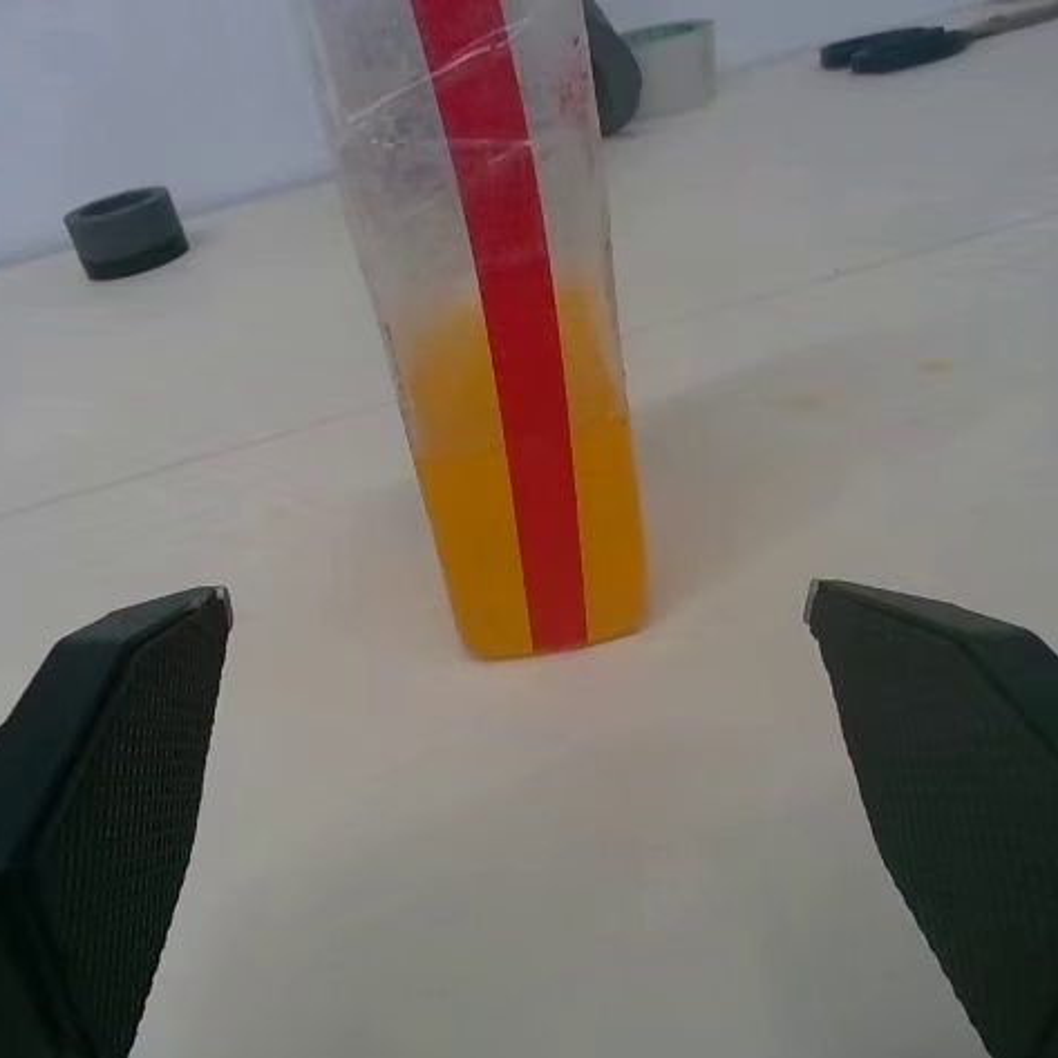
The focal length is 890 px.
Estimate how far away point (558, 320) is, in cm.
14.7
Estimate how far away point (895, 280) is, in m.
0.30
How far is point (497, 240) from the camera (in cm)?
14.0
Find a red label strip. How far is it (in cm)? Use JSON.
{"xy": [464, 32], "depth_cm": 12.5}
